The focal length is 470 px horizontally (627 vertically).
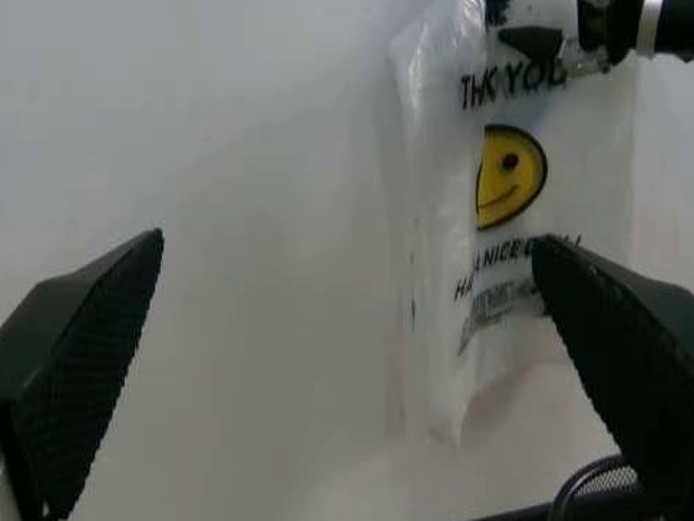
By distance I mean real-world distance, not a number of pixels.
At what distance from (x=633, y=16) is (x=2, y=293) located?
64.0 centimetres

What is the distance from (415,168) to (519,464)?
381 mm

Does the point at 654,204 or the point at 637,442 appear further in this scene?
the point at 654,204

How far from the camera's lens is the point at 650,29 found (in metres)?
0.396

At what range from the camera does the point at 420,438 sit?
616 millimetres

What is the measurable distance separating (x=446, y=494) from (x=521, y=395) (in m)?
0.141

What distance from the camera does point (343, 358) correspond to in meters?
0.570

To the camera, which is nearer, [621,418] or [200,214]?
[621,418]

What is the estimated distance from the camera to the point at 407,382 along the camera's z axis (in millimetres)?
544

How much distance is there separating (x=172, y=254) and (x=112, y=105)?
0.433 feet

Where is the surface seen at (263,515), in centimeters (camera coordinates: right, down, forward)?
(-10.8, 24.7, 59.7)

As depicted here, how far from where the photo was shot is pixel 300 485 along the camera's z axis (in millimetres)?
598

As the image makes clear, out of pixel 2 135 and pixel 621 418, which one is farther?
pixel 2 135

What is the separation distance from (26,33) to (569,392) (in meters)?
0.714

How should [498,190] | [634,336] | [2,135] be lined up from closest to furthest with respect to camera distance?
[634,336]
[2,135]
[498,190]

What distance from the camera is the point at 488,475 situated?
2.139ft

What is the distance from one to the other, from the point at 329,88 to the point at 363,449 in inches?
13.40

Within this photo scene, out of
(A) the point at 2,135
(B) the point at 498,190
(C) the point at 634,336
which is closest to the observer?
(C) the point at 634,336

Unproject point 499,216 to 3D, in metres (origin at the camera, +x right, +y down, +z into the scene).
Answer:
(0.178, -0.039, 0.558)

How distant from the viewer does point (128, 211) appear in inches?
18.97

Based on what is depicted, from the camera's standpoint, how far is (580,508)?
2.273 feet

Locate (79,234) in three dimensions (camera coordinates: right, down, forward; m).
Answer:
(-0.288, -0.021, 0.477)

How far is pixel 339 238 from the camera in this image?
53.6 centimetres
